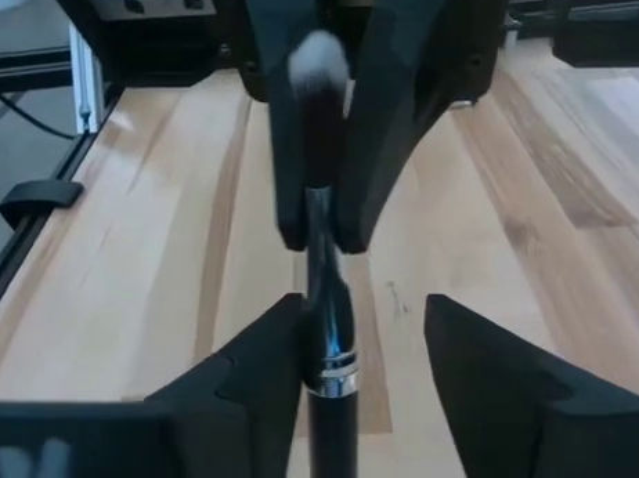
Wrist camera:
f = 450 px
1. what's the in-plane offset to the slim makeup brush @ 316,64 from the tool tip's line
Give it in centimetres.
It needs 1.2 centimeters to the left and 5.6 centimeters up.
